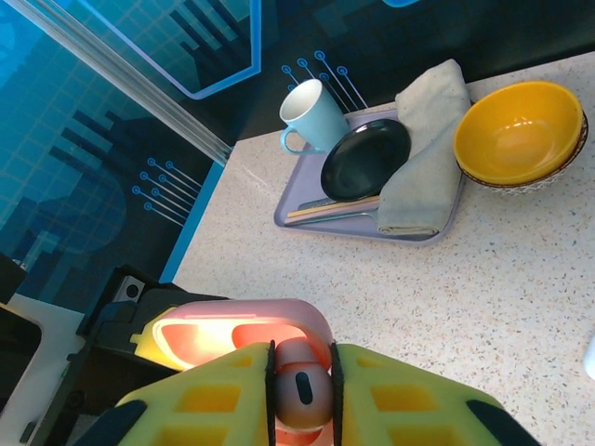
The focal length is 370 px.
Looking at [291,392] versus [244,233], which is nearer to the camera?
[291,392]

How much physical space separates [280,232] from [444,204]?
287mm

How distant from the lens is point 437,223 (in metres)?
0.410

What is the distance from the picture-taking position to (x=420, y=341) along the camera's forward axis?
1.275 ft

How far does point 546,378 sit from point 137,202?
76.3cm

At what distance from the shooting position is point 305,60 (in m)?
0.590

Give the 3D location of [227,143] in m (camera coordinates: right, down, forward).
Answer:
(-0.179, -0.209, 0.914)

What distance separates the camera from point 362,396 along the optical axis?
6.4 cm

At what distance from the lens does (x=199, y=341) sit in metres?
0.113

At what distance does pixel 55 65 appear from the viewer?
67.8cm

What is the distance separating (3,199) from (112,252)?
0.206m

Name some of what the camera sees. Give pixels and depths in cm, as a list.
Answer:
- salmon-pink earbud (299, 399): 7.9 cm
- folded cloth (423, 152): 45.3 cm
- yellow bowl (519, 136): 38.2 cm
- lilac tray (310, 177): 62.9 cm
- black plate (364, 160): 55.0 cm
- pale blue mug (310, 116): 55.4 cm

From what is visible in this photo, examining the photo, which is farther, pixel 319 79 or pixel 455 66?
pixel 319 79

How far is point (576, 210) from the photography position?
355 millimetres

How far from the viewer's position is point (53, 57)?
67.5cm

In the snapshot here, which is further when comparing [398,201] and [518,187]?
[398,201]

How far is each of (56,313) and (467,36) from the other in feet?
1.738

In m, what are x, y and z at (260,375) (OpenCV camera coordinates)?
(-0.007, 0.029, 0.071)
